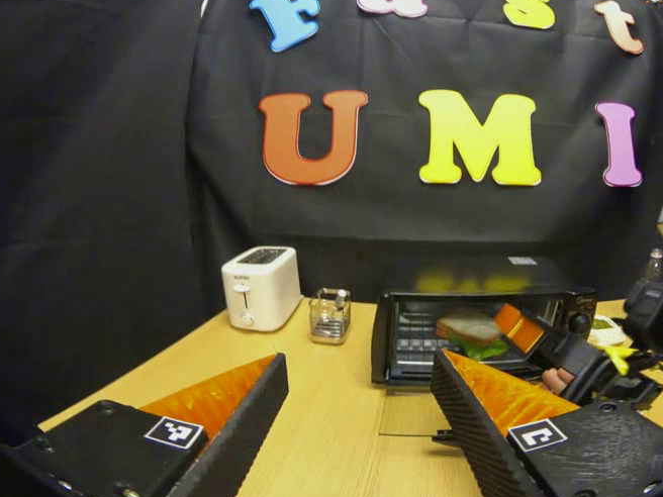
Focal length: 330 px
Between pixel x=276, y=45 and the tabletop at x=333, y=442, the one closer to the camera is the tabletop at x=333, y=442.
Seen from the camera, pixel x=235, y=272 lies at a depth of 613 mm.
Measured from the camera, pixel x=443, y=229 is 778 mm away.
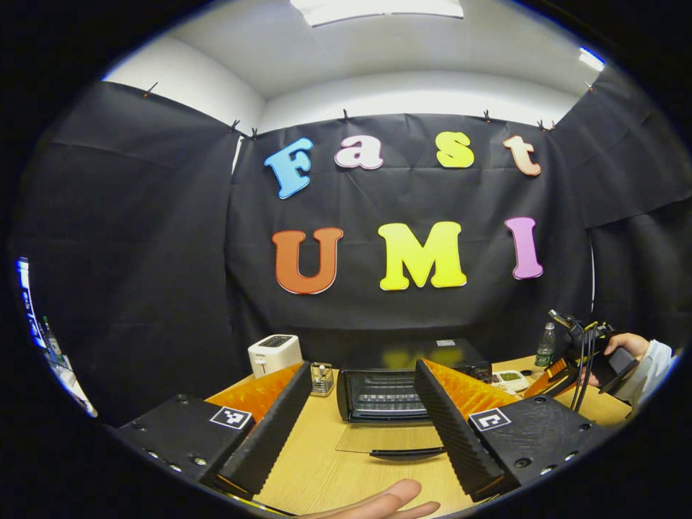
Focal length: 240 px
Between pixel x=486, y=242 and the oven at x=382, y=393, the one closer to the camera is the oven at x=382, y=393.
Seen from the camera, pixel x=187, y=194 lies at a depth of 766 mm.
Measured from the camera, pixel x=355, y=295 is 846 mm away.
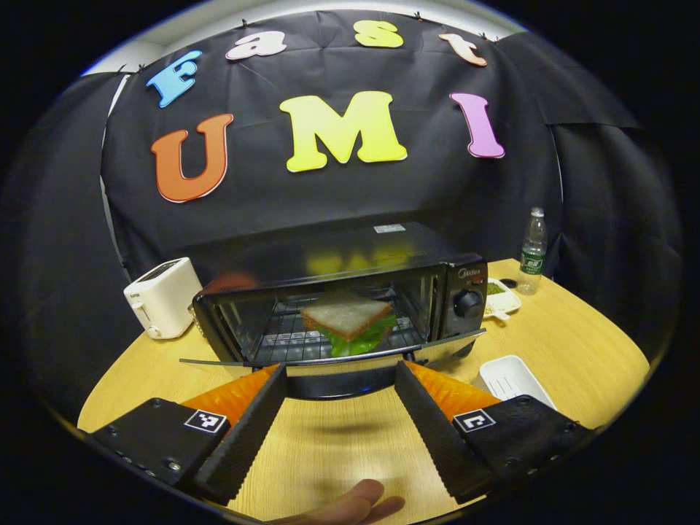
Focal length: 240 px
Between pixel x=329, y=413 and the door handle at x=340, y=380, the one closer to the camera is the door handle at x=340, y=380.
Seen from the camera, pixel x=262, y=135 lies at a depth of 527 mm.
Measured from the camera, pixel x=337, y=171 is 573 mm away.
